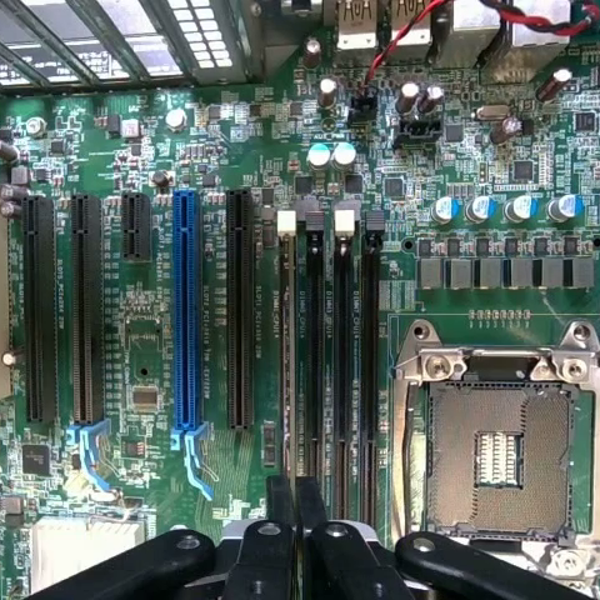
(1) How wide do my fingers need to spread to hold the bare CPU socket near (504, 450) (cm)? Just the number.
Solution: 5.0
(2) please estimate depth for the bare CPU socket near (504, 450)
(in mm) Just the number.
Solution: 181
